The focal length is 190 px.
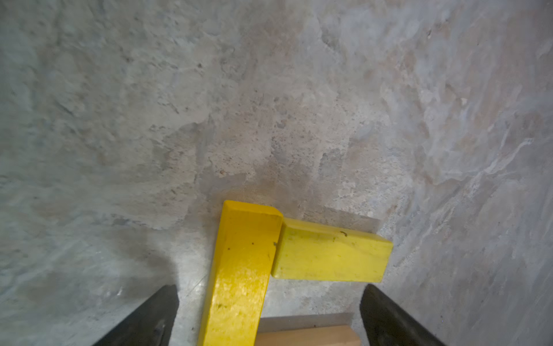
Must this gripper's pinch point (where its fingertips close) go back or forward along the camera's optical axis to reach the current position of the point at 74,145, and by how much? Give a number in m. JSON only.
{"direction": "back", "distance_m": 0.022}

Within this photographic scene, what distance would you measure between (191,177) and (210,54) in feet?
0.17

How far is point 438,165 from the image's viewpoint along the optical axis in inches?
6.06

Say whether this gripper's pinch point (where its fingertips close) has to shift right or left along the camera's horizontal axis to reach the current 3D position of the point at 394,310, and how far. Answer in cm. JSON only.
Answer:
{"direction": "right", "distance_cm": 4.7}

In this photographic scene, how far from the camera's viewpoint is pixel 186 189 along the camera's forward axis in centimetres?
9.1

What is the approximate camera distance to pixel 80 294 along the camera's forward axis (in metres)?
0.08

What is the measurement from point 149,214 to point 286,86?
0.09 metres

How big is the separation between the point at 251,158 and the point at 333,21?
3.14 inches

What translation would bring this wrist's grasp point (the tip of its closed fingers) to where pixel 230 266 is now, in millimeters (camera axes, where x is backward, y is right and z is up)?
(2, -19, 12)

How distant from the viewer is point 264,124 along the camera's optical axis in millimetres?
99

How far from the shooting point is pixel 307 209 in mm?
120

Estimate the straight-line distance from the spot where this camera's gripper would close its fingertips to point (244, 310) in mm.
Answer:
19

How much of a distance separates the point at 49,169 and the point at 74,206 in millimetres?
15

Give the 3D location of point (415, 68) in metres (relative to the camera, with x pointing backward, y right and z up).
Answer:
(-0.125, 0.095, 0.069)

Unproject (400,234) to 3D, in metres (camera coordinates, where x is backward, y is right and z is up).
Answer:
(-0.154, 0.106, -0.040)

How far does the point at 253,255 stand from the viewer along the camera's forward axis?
97 mm

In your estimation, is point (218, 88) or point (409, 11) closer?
point (218, 88)

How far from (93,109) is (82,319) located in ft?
0.28

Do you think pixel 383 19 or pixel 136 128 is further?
pixel 383 19

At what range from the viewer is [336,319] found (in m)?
0.15

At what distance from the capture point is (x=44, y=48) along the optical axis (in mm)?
66

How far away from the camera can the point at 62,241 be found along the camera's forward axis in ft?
0.25

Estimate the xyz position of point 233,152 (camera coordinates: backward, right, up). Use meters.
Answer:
(-0.096, -0.018, 0.013)

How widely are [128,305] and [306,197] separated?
10.3cm

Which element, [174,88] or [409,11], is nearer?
[174,88]
